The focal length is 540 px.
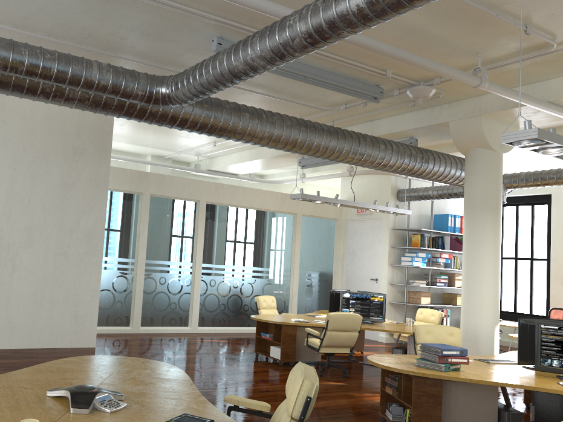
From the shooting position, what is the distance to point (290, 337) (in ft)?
30.2

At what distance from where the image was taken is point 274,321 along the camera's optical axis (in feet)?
29.9

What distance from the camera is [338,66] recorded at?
7.69 meters

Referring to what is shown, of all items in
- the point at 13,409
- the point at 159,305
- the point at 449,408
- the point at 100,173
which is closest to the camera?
the point at 13,409

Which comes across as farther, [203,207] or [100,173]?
[203,207]

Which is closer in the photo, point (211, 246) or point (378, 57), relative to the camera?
point (378, 57)

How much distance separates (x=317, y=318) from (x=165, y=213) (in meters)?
4.00

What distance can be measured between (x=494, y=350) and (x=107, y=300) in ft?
22.9

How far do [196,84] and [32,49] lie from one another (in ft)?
5.47

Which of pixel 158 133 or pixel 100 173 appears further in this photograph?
pixel 158 133

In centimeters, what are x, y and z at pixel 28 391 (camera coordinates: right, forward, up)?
(-162, 322, -117)

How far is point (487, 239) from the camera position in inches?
354

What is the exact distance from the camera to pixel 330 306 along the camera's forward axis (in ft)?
34.0

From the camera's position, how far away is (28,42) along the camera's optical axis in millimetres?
6720

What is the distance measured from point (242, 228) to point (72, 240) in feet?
16.7

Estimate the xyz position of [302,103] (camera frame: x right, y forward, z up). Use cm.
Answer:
(32, 931, 181)

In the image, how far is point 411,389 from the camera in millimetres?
5951

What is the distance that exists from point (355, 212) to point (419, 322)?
3891 mm

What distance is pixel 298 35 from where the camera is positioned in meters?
4.27

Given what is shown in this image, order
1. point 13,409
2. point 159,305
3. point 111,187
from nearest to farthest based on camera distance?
point 13,409
point 111,187
point 159,305

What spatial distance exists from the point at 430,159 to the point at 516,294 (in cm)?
781

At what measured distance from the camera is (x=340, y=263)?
15.1 m

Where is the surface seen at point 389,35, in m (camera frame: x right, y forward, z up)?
(1.22, 6.70, 2.05)
